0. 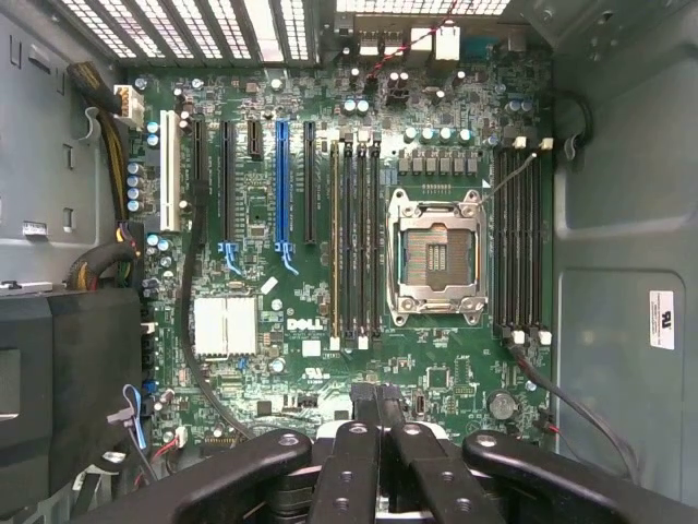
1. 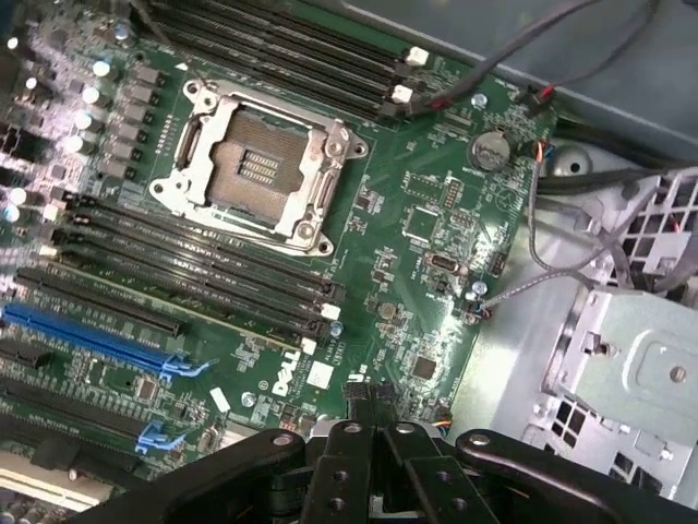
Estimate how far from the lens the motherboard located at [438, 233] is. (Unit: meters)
Somewhere near 0.237 m.

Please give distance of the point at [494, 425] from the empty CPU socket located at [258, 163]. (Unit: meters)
It's about 0.207 m.

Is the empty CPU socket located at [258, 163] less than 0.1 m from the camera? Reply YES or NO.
NO

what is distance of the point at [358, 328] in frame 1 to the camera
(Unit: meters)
0.238 m.

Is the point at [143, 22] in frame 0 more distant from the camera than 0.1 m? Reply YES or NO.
YES

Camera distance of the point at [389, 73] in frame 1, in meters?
Estimated at 0.226 m.

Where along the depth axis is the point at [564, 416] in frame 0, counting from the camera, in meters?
The depth is 0.323 m.

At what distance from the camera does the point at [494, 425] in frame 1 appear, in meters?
About 0.260 m.

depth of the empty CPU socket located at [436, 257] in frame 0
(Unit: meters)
The empty CPU socket located at [436, 257] in frame 0 sits about 0.328 m away.

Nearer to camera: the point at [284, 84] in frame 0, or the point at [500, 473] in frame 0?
The closer one is the point at [500, 473] in frame 0.

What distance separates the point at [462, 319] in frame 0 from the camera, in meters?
It's about 0.332 m away.

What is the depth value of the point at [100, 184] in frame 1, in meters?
0.231 m, roughly.

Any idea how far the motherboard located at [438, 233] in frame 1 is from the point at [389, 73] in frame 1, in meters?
About 0.089 m, straight-line.

